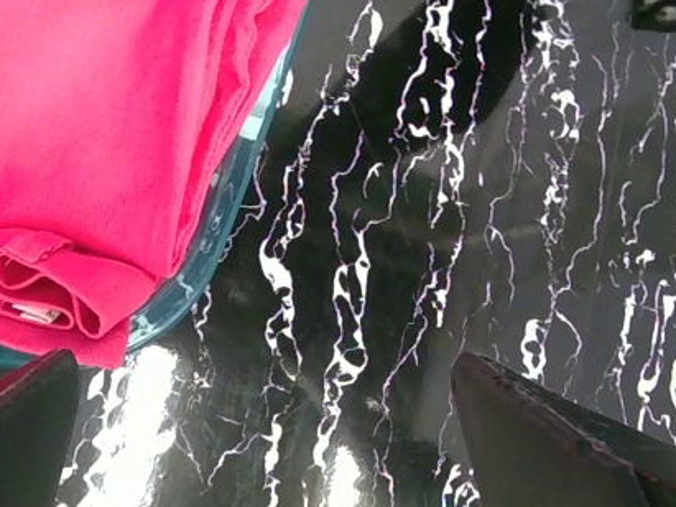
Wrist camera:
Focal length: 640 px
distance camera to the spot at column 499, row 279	19.2 inches.
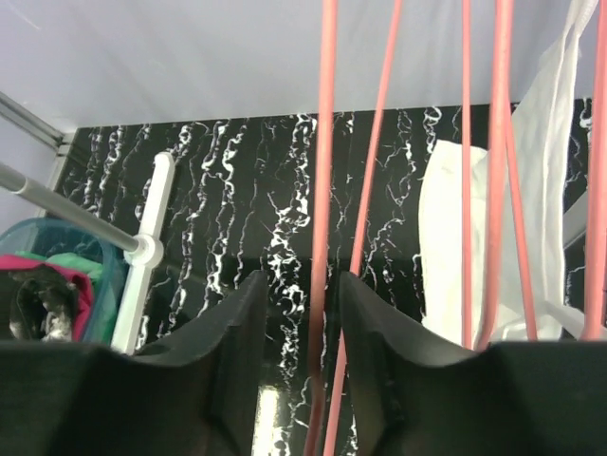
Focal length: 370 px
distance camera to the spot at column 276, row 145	25.6 inches.
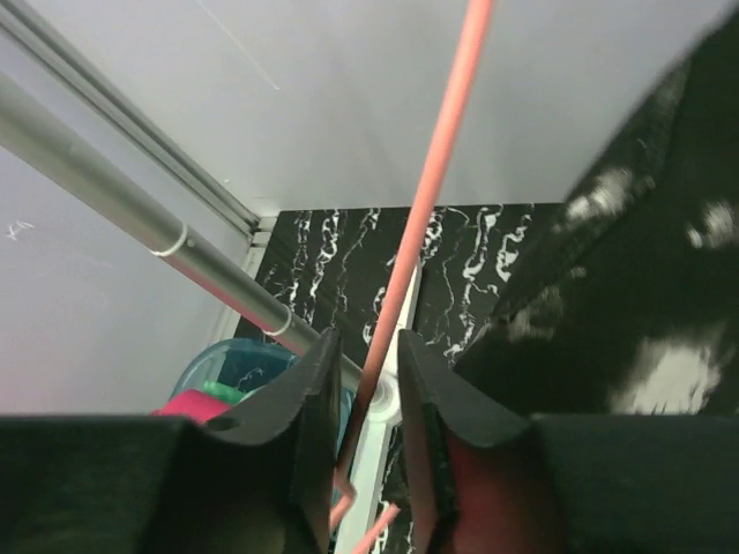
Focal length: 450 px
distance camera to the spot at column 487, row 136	19.0 inches.
